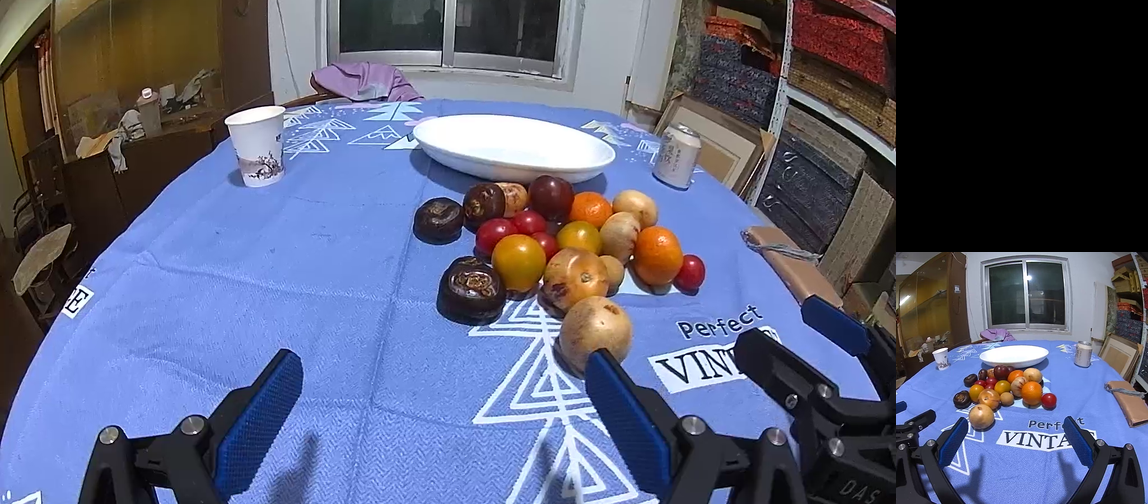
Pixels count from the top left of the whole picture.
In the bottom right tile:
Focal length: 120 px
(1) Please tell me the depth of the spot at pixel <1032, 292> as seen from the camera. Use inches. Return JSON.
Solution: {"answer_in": 51.4}
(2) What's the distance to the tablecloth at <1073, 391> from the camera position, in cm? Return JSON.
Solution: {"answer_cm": 28.0}
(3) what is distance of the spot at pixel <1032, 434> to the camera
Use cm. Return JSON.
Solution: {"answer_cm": 17.6}
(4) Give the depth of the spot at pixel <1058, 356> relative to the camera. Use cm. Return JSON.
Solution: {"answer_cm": 50.2}
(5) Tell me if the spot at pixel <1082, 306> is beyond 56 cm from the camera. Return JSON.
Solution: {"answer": true}
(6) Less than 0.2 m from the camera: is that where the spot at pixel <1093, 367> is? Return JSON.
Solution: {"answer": false}
